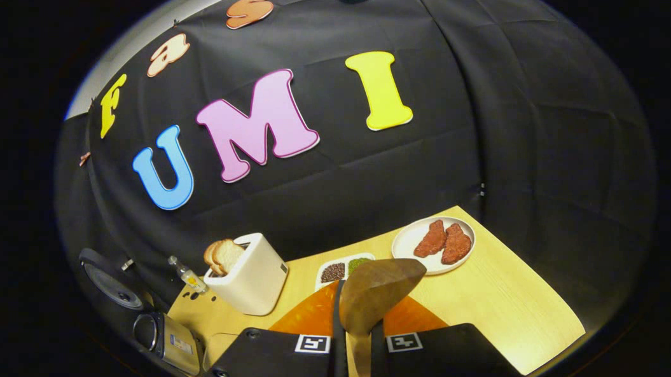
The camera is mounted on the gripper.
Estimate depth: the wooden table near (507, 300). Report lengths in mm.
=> 202
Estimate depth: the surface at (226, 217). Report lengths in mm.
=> 636
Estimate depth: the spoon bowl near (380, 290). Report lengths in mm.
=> 73
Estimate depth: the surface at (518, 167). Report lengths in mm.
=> 498
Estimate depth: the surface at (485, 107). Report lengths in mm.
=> 530
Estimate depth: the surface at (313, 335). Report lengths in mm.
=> 67
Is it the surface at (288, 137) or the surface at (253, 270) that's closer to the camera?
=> surface at (253, 270)
